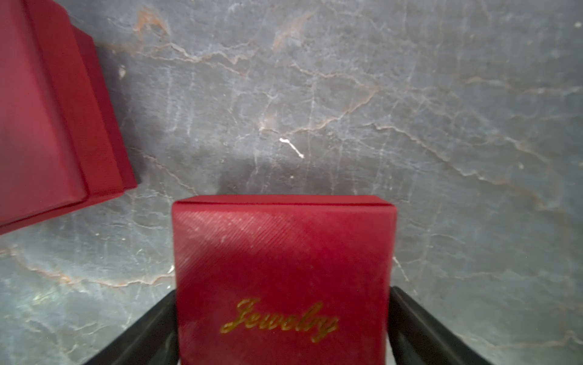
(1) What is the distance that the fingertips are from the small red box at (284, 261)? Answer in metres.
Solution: Close to 0.031 m.
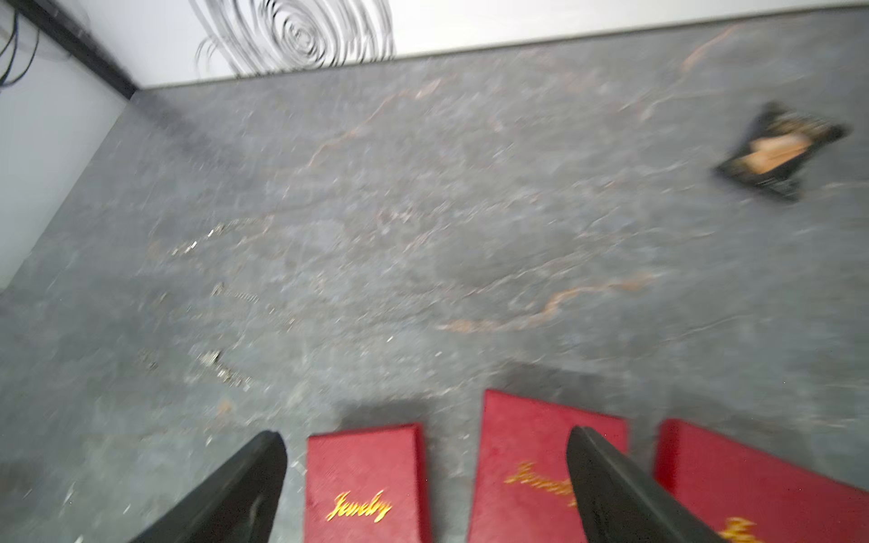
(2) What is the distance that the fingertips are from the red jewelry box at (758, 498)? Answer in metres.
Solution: Close to 0.189 m.
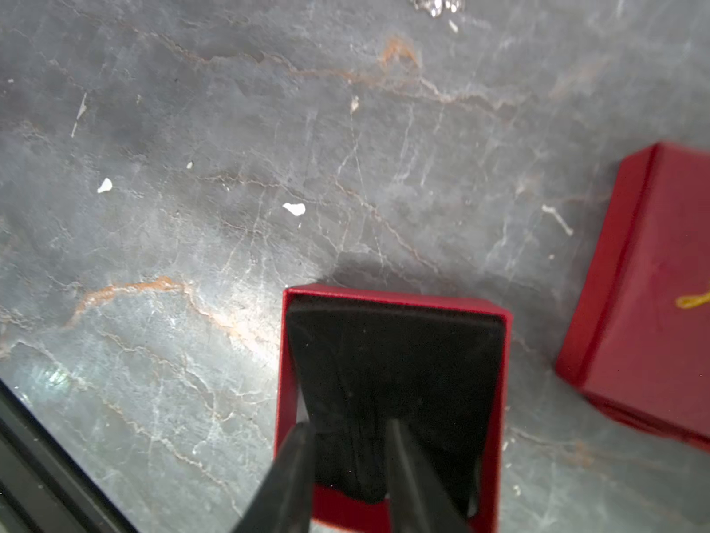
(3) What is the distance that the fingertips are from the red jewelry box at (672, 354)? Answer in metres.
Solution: Close to 0.110 m.
